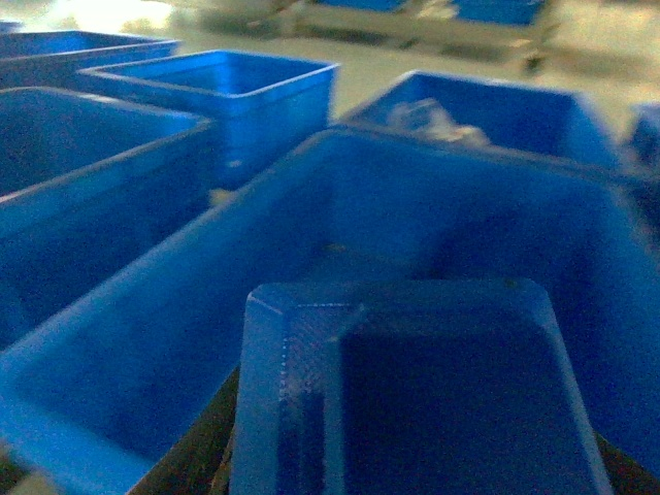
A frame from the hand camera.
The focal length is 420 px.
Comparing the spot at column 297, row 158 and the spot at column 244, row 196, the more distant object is the spot at column 297, row 158.
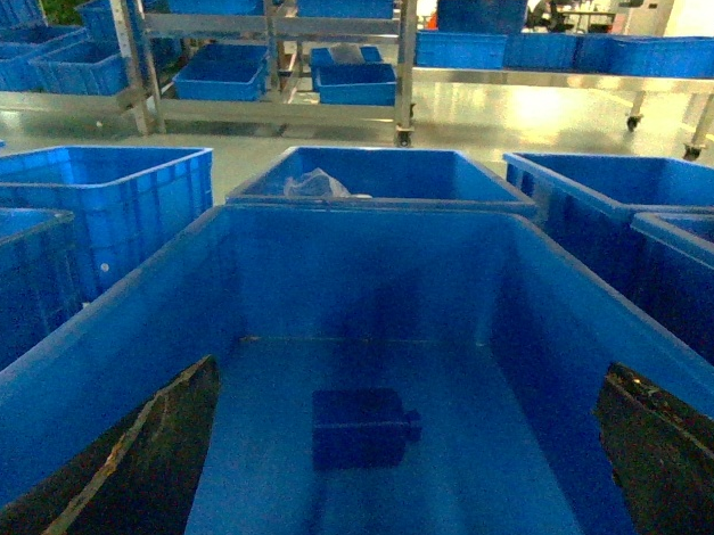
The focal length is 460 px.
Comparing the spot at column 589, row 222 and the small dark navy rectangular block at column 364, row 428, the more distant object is the spot at column 589, row 222.
